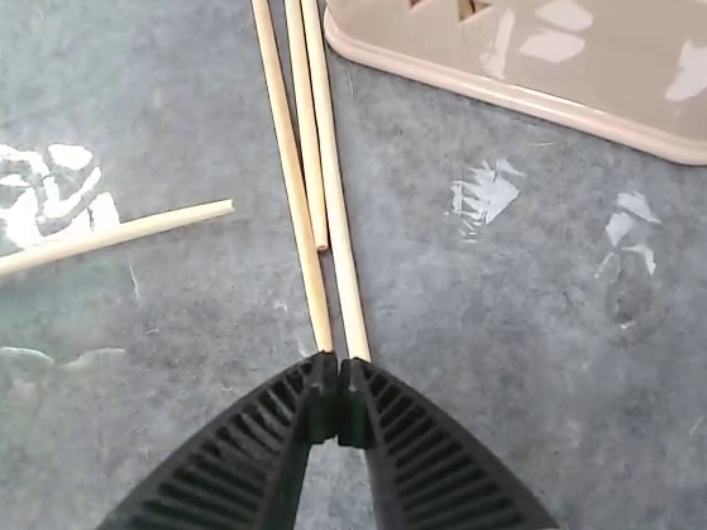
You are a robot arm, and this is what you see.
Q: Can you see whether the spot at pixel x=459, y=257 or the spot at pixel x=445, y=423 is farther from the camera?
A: the spot at pixel x=459, y=257
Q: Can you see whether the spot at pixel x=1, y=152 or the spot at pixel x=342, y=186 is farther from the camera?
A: the spot at pixel x=1, y=152
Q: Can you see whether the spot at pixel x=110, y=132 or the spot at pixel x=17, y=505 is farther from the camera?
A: the spot at pixel x=110, y=132
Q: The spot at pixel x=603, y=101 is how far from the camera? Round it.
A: 17 cm
